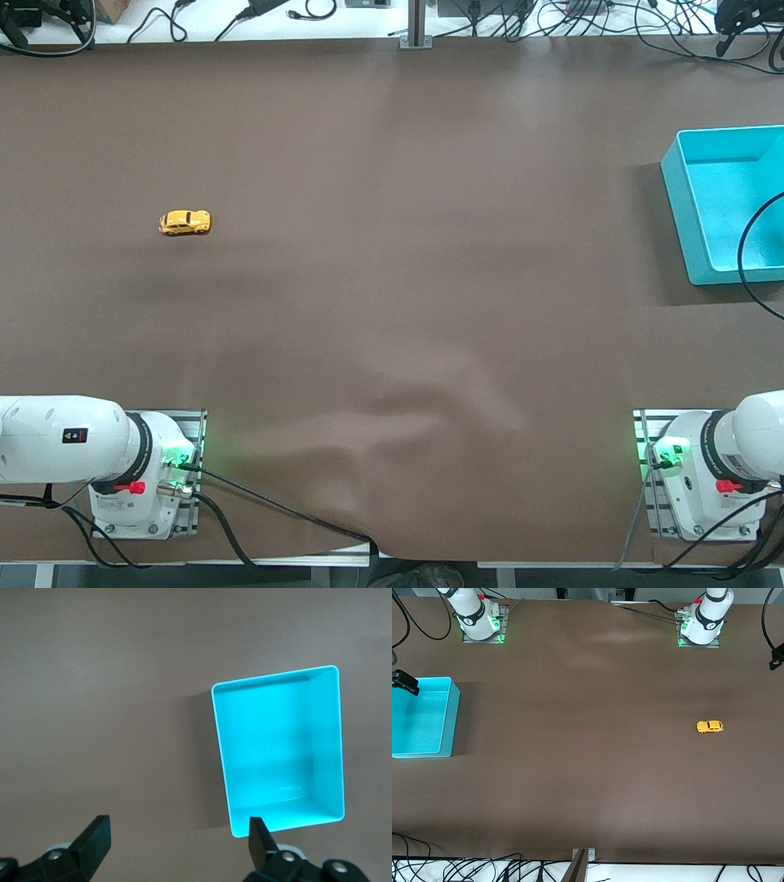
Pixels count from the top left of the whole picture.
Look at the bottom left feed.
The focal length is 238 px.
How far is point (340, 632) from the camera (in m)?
0.520
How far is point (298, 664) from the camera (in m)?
0.530
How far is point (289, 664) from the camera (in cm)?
53.0
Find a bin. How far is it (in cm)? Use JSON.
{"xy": [275, 747], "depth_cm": 56.2}
